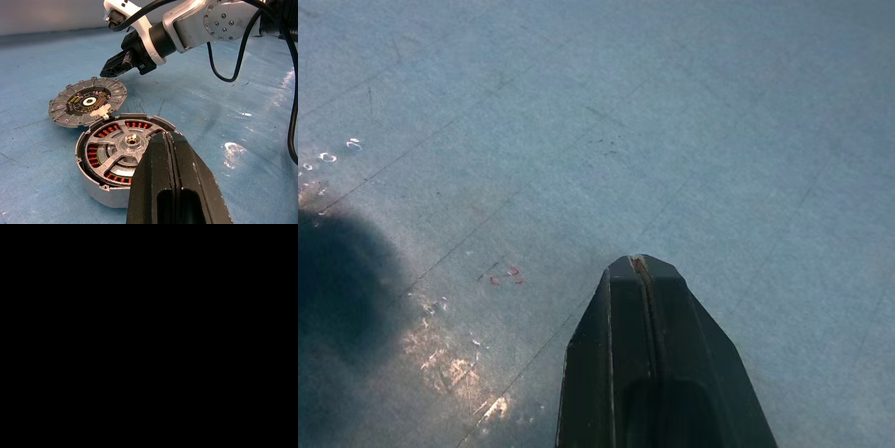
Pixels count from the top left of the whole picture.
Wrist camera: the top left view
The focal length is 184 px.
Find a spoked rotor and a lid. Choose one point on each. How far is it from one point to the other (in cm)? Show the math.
Spoked rotor: at (132, 139), depth ≈ 16.3 cm
Lid: at (87, 101), depth ≈ 21.5 cm
Difference in the image plane ≈ 6.9 cm
Depth difference = 21.5 - 16.3 = 5.2 cm
Total distance = √(difference in the image plane² + depth difference²) = √(6.9² + 5.2²) = 8.6 cm
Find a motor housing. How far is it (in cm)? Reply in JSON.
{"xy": [98, 190], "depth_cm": 13.3}
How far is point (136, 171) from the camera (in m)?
0.074
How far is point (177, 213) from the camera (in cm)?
6.4
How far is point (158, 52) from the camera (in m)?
0.253
